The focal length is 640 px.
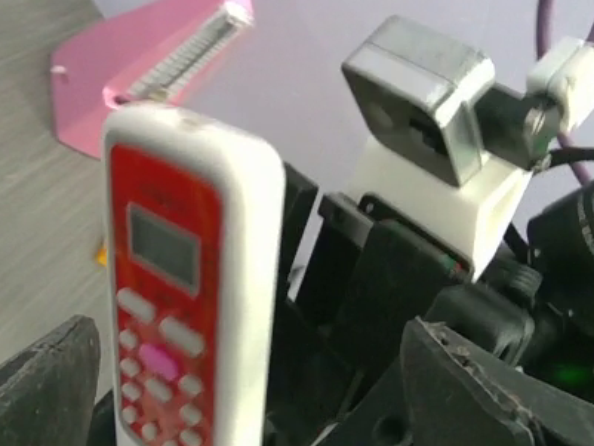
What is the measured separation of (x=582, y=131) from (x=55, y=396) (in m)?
0.65

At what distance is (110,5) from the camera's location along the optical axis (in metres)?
0.71

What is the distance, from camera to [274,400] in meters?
0.25

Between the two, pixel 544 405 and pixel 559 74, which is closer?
pixel 544 405

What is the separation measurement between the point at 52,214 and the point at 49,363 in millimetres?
470

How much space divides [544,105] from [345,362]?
104mm

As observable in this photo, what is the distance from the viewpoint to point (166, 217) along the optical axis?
14.8 centimetres

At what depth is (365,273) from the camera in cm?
21.3

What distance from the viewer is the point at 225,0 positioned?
1.711 feet

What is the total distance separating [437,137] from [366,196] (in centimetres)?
4.9

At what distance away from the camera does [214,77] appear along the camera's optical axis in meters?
0.75

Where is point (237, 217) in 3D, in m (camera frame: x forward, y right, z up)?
(0.137, -0.013, 0.001)

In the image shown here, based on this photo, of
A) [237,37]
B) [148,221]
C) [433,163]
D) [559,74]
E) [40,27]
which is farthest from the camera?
[40,27]

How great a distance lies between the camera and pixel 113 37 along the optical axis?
57.3 centimetres

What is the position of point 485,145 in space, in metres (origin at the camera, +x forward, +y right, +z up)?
(0.191, 0.055, 0.022)

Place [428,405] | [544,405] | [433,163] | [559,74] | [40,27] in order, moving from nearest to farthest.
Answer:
1. [544,405]
2. [428,405]
3. [559,74]
4. [433,163]
5. [40,27]

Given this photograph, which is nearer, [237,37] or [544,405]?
[544,405]

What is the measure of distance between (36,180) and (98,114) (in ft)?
0.26

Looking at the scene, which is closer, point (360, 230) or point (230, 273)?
point (230, 273)

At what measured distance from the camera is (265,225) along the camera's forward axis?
0.14 m

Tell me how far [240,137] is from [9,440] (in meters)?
0.08

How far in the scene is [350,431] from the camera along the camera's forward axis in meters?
0.18

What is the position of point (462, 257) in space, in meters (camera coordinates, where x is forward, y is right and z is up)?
(0.202, 0.052, -0.011)
